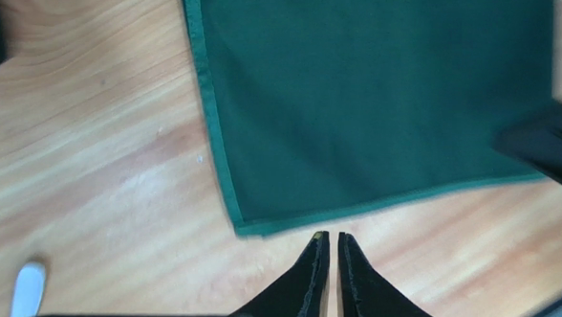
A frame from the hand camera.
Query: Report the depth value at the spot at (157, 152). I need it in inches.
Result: 10.0 inches
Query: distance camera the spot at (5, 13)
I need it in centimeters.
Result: 22.9 centimeters
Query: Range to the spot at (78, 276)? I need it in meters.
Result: 0.259 meters
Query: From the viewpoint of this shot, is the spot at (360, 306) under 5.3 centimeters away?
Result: No
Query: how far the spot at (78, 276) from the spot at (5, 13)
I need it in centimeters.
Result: 14.6 centimeters
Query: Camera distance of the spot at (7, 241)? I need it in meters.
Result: 0.250 meters
